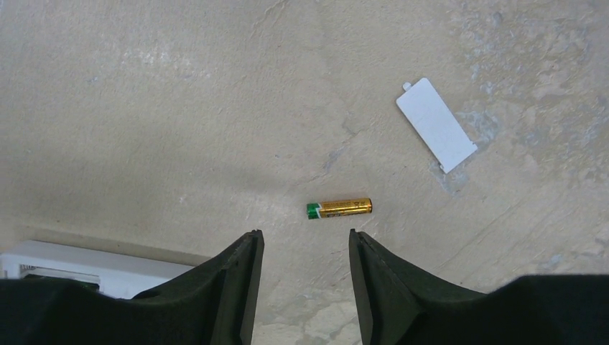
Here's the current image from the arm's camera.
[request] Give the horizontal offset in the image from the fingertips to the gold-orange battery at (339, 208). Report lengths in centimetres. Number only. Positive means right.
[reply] 2.1
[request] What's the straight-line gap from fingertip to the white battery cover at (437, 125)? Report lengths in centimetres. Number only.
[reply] 11.4
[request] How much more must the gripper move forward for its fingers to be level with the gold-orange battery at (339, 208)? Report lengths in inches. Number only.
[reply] 1.7
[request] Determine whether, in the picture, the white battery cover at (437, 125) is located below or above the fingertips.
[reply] above
